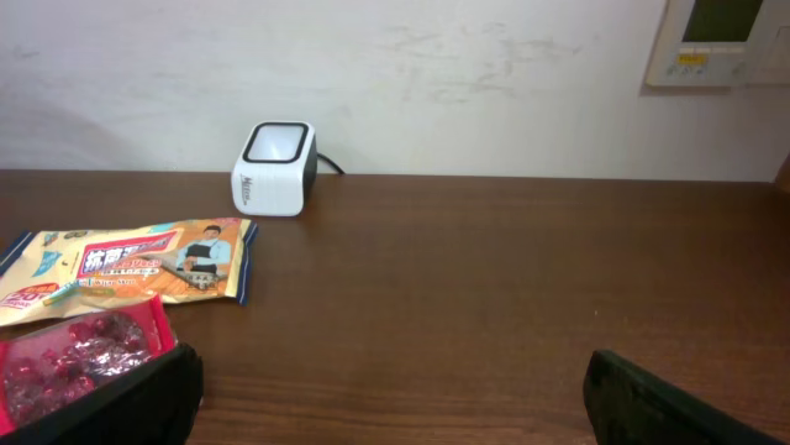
lateral correction for the red snack packet ... left
the white barcode scanner left/right of gripper ... left
